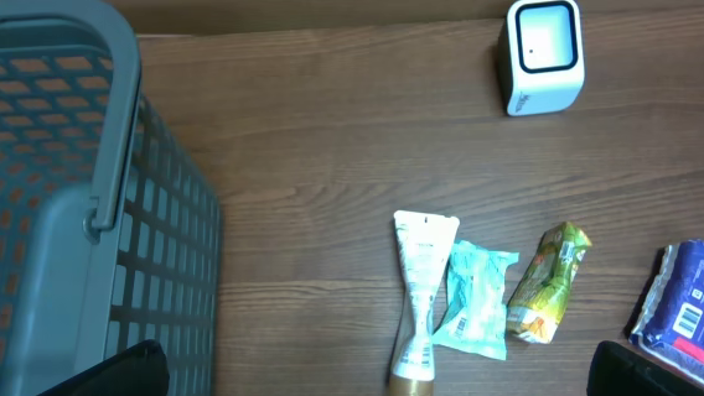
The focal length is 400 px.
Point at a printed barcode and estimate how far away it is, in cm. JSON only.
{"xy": [689, 313], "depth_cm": 41.1}
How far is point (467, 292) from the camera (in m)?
0.454
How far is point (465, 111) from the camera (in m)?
0.551
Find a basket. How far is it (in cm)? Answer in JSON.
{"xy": [98, 212], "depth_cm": 22.8}
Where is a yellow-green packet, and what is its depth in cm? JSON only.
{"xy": [538, 301], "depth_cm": 42.4}
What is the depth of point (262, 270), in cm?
50.2
